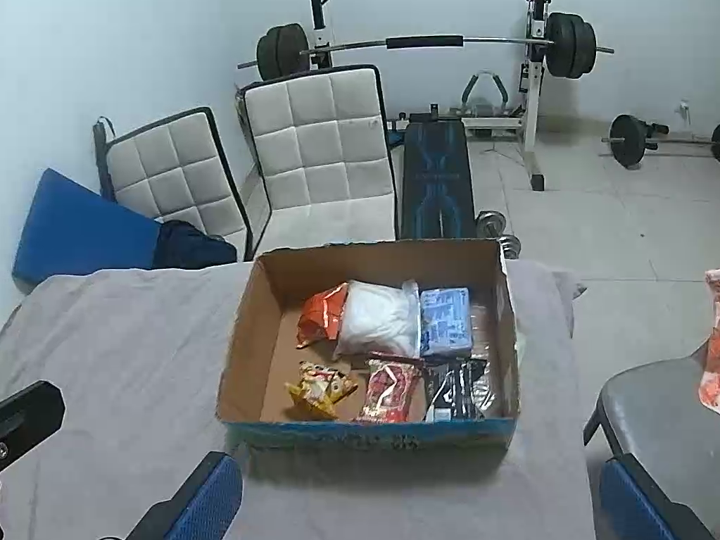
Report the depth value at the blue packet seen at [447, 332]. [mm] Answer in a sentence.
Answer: The range from the camera to the blue packet seen at [447, 332] is 575 mm.
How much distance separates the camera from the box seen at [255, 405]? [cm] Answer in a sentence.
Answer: In this image, the depth of the box seen at [255, 405] is roughly 55.4 cm.
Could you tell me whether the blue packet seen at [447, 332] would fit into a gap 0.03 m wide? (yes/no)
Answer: No
